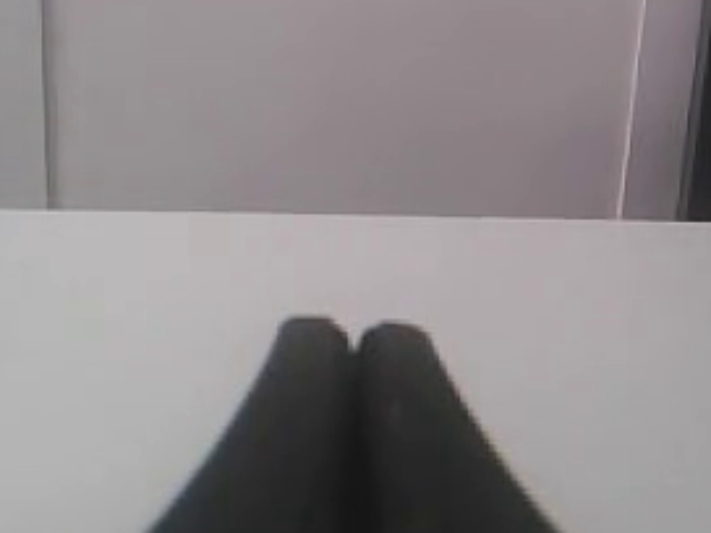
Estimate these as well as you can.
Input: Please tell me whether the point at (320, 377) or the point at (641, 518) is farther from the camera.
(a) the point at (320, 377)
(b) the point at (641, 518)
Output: b
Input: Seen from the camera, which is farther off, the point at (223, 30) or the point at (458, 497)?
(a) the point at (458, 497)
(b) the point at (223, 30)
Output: b
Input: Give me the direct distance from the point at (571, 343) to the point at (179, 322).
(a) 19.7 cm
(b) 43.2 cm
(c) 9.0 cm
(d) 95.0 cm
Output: a
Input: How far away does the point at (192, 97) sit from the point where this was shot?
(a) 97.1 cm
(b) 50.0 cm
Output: a
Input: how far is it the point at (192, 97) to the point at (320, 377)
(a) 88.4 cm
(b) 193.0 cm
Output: a
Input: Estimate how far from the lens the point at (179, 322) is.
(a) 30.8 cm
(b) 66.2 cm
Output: b
